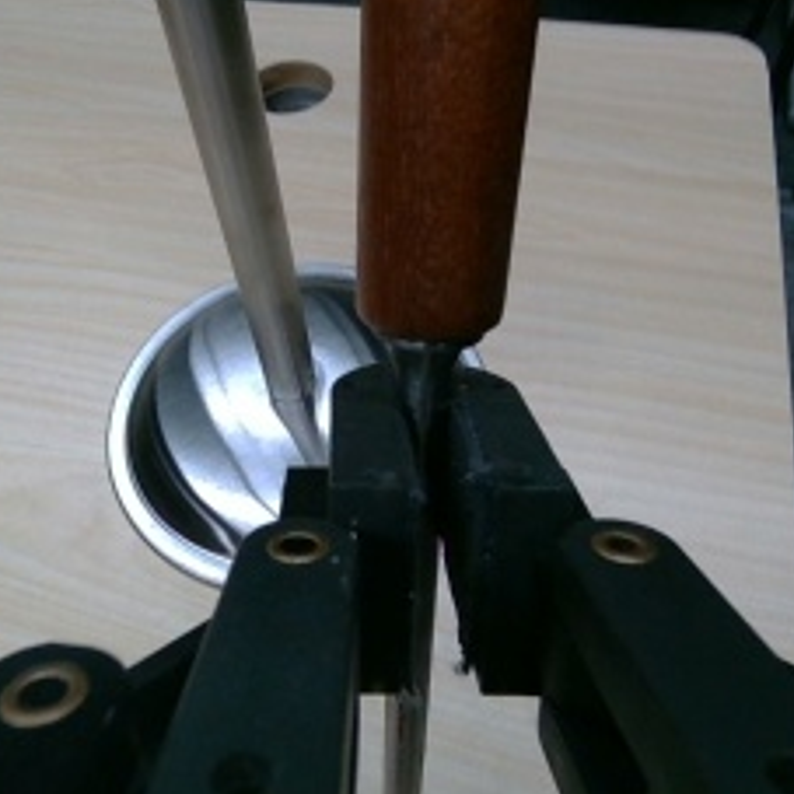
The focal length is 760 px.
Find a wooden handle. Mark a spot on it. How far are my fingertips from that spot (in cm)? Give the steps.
Where the fingertips would meet: at (412, 425), depth ≈ 11.2 cm
Wooden handle: at (449, 8), depth ≈ 7.2 cm
Ahead = object depth - fingertip depth = 7.2 - 11.2 = -4.0 cm
Right of the fingertips ≈ 0.0 cm
Down from the fingertips ≈ -4.2 cm
Distance = √(ahead² + right² + down²) = √((-4.0)² + 0.0² + (-4.2)²) = 5.8 cm
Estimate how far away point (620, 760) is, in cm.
6.8
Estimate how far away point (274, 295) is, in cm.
22.2
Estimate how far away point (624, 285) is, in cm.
32.1
